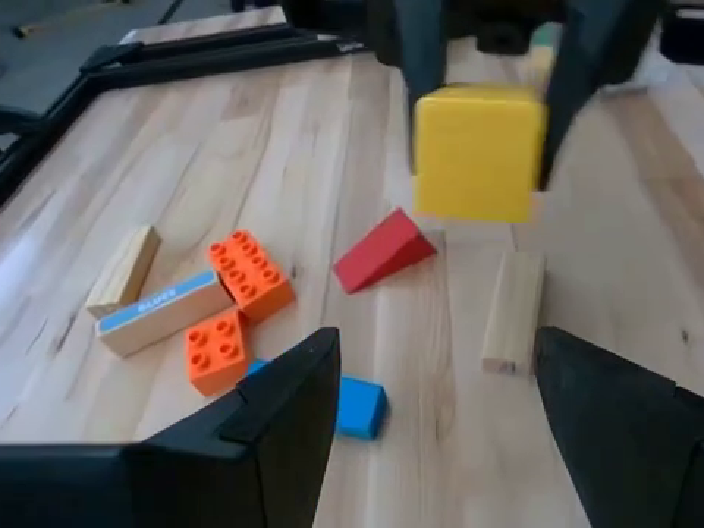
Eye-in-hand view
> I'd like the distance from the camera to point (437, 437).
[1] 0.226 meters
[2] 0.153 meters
1
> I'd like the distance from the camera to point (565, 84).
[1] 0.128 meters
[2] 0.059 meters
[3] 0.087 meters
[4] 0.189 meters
1
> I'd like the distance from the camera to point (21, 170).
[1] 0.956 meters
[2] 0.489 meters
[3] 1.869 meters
2
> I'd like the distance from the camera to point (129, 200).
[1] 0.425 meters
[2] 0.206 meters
1
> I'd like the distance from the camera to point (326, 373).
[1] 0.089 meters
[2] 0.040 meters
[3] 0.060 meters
1
